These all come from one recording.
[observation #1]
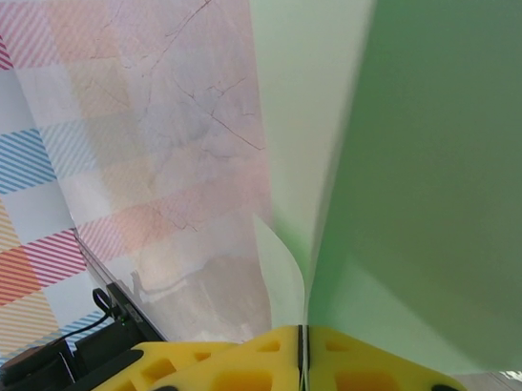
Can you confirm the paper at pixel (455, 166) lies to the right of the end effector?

yep

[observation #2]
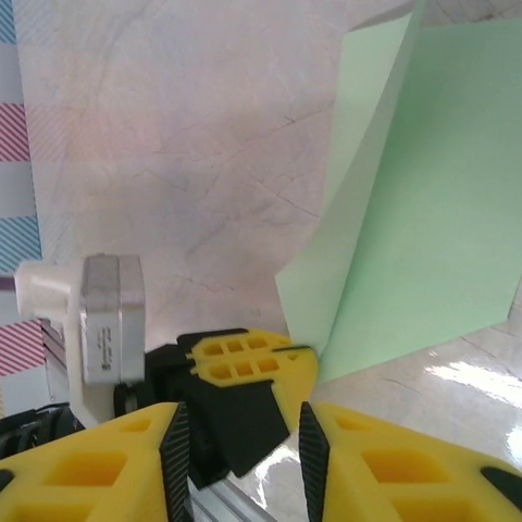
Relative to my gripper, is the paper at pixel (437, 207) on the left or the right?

right

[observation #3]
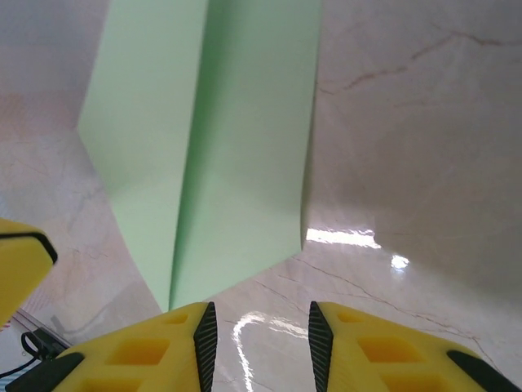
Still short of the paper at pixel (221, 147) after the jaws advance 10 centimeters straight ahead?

nope

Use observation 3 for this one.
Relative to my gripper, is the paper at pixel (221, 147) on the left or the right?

left

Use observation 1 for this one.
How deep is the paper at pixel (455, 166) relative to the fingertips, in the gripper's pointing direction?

around 0.6 centimeters

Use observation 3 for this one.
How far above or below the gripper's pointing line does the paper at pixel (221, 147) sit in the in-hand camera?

up by 3.3 centimeters

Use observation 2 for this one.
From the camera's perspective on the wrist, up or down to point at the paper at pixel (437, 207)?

up

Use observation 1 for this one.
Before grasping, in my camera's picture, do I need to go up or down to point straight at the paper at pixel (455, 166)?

up

